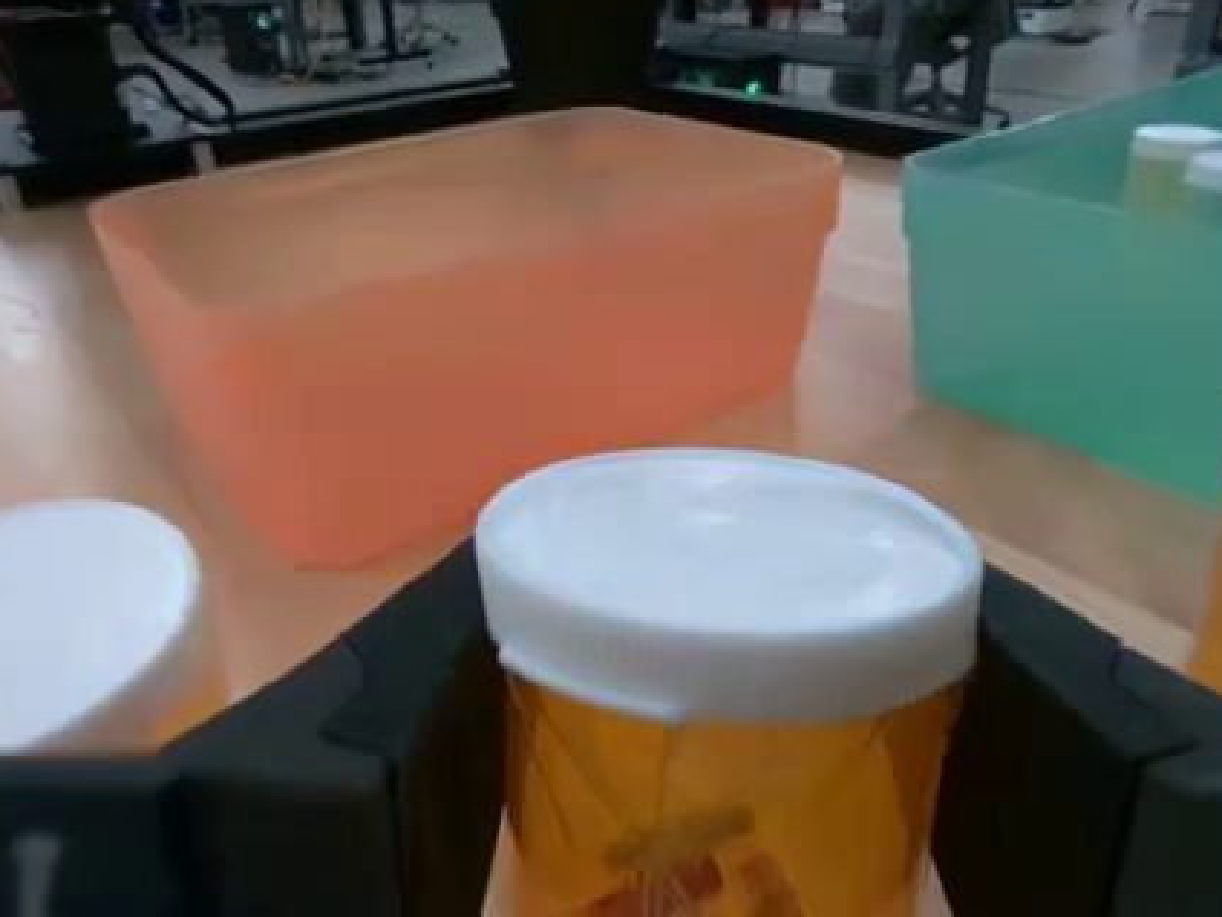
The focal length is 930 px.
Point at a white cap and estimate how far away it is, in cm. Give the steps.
Pixel: (742, 586)
Endpoints: (482, 586), (978, 586)
Span in the image = 978 - 482 = 496 px
Physical span ≈ 4.0 cm
Depth = focal length × physical span / span in the image = 930 × 4.0 / 496 = 7.5 cm
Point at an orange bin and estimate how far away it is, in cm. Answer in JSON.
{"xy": [459, 307], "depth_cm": 19.9}
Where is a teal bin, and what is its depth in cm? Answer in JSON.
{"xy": [1108, 321], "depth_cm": 23.1}
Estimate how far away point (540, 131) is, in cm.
33.3
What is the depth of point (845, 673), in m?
0.064
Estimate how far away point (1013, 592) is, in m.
0.082
